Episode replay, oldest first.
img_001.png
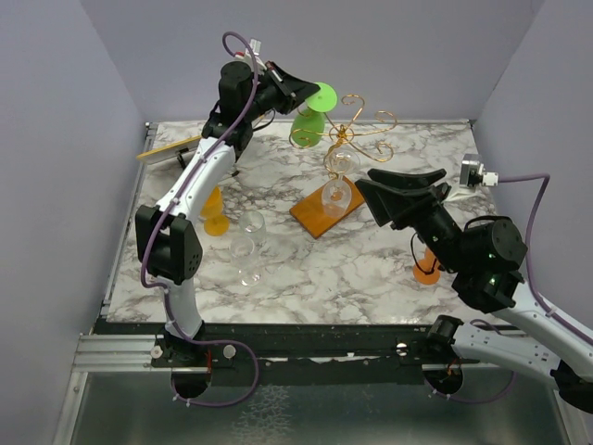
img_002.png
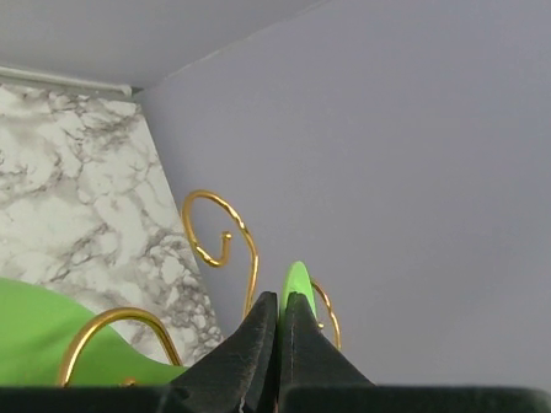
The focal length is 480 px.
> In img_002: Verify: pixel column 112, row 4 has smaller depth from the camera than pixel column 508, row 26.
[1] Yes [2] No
1
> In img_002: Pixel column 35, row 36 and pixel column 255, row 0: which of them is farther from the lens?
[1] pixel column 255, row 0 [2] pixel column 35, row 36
1
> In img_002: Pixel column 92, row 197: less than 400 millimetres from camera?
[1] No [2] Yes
1
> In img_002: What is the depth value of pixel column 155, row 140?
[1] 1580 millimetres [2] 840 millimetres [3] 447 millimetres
2
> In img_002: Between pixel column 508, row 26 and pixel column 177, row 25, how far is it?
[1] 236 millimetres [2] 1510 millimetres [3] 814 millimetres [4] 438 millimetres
4
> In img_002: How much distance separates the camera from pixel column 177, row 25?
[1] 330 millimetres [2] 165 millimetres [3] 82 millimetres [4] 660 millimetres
4
